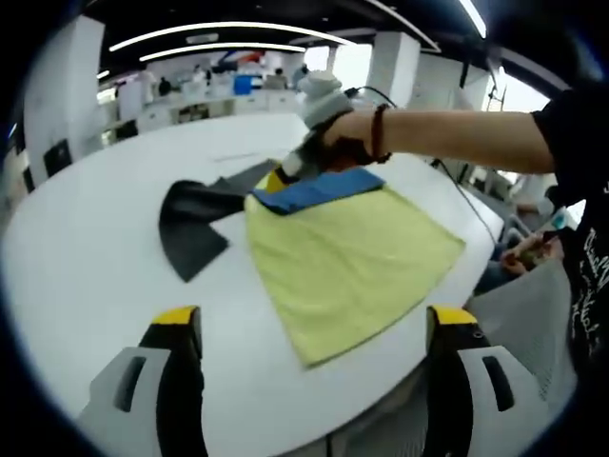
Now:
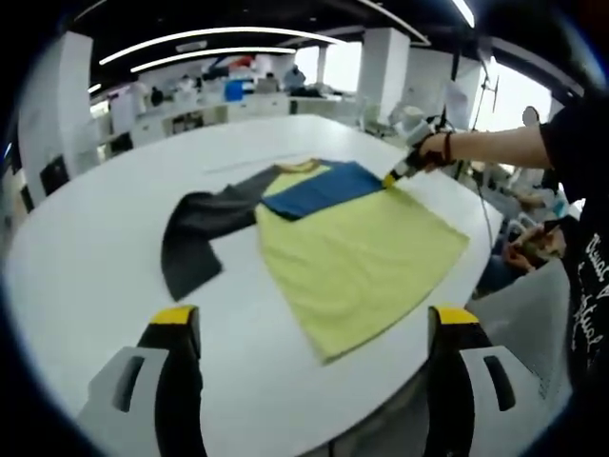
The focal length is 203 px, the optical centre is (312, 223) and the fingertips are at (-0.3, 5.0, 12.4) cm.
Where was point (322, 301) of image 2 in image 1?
[311, 299]
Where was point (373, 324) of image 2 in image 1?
[361, 329]
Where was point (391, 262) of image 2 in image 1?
[386, 261]
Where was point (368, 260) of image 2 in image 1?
[361, 260]
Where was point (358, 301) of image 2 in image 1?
[347, 303]
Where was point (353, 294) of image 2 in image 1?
[343, 296]
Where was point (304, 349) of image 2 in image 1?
[288, 353]
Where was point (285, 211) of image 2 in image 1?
[276, 206]
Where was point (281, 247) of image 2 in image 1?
[269, 243]
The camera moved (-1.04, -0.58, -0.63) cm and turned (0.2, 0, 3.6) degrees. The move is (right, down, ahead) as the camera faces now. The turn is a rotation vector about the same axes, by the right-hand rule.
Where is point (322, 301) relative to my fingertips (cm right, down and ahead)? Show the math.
Same point in image 1: (311, 299)
Lens distortion: small
With the camera's turn undone = (311, 299) rotated by (-0.2, 0, -3.6) degrees = (316, 300)
Disparity in x = 316 − 322 = -6 px, too small to triangulate
Depth by eye ≈ 23.0 cm
Right of the camera ≈ 1.2 cm
Down from the camera ≈ 9.3 cm
From the fingertips = (right, down, depth) − fingertips = (1.2, 9.3, 23.0) − (-0.3, 5.0, 12.4) = (1.5, 4.3, 10.6) cm
Between the fingers? no
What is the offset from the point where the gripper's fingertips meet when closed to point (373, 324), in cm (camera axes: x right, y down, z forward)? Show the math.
Same point in image 1: (361, 329)
Lens distortion: too large to triangulate
Depth by eye ≈ 20.8 cm
Right of the camera ≈ 7.2 cm
Down from the camera ≈ 11.8 cm
From the fingertips = (right, down, depth) − fingertips = (7.2, 11.8, 20.8) − (-0.3, 5.0, 12.4) = (7.5, 6.8, 8.4) cm
Between the fingers? no
